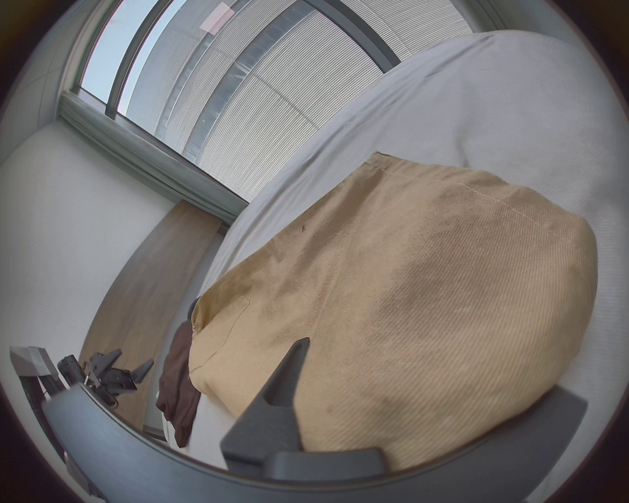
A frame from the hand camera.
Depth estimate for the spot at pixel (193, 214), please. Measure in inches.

Estimated at 44.9 inches.

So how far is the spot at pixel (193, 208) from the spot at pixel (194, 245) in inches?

~14.0 inches

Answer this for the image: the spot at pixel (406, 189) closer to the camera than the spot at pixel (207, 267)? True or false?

True.

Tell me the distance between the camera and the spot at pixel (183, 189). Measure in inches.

Somewhere near 40.7 inches.

